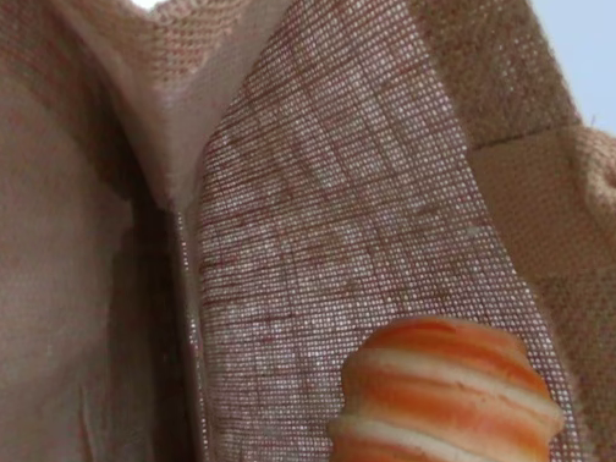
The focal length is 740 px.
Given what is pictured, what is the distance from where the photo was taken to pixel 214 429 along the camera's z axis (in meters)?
0.331

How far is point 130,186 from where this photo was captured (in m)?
0.314

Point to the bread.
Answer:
[440, 435]

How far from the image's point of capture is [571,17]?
0.627m

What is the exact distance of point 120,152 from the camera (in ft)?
1.013

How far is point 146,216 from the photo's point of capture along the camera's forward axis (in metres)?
0.325
